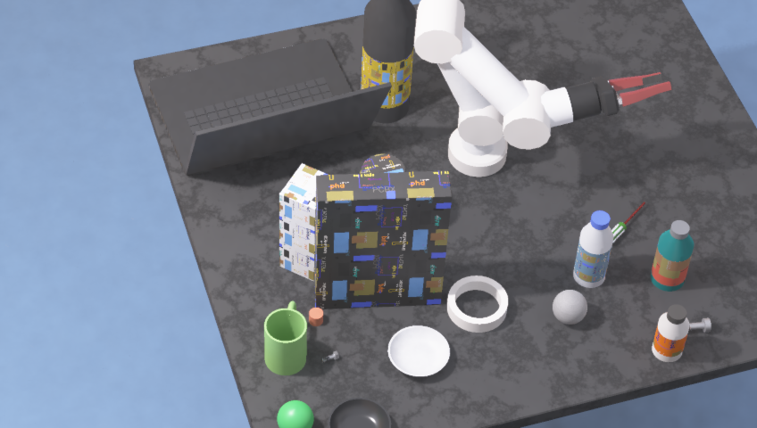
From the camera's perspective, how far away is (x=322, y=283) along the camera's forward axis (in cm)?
310.1

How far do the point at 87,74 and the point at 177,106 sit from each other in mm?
1001

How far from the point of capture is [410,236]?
3.023 m

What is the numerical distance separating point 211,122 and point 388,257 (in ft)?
1.663

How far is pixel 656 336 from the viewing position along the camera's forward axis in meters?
3.093

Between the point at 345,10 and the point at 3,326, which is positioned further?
the point at 345,10

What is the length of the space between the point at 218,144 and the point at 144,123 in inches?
43.35

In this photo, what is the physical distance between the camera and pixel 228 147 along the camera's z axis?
3239 mm

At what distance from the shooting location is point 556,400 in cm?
305.9

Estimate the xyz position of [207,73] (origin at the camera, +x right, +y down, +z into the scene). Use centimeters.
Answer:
(-30.7, -25.3, 346.4)

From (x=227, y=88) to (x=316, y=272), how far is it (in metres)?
0.511

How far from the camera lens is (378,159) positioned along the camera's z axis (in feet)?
10.406

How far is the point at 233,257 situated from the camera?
3.217m

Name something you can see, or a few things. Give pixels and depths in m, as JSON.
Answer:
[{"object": "screwdriver", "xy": [622, 226], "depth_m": 3.270}]

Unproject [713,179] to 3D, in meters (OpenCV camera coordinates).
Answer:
(0.586, -0.060, 3.365)

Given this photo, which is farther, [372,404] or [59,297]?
[59,297]

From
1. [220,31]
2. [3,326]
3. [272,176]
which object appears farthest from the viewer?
[220,31]

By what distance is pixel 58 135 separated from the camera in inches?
166.87
